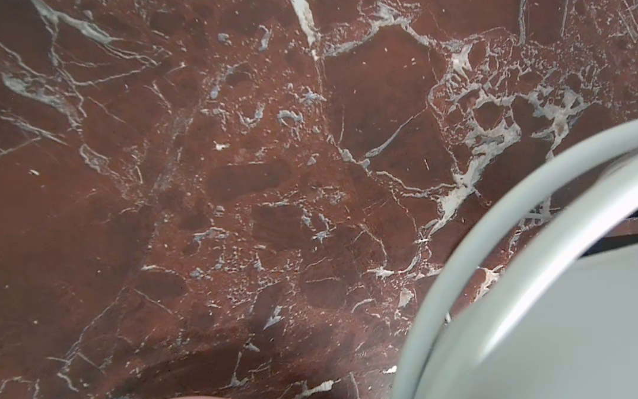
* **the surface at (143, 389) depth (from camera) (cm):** 27.3
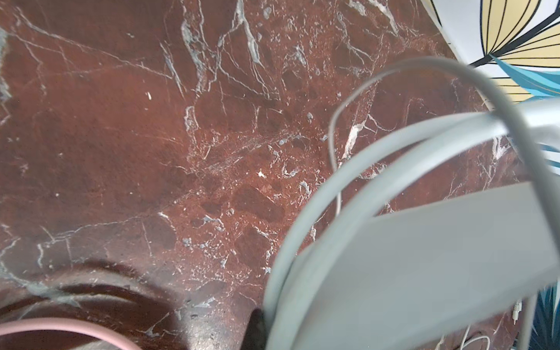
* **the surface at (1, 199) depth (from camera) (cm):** 14.5
